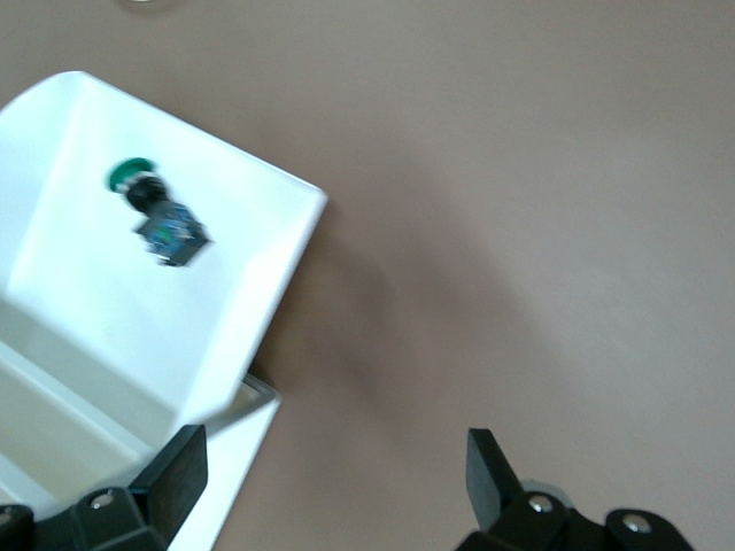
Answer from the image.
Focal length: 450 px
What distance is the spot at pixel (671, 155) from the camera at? 32 centimeters
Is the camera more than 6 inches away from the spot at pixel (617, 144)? yes
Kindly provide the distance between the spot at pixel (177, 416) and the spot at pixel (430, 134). 31 centimeters
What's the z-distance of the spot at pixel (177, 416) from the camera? 36 centimeters
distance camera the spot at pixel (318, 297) 40 centimeters
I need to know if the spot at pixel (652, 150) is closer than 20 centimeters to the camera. no
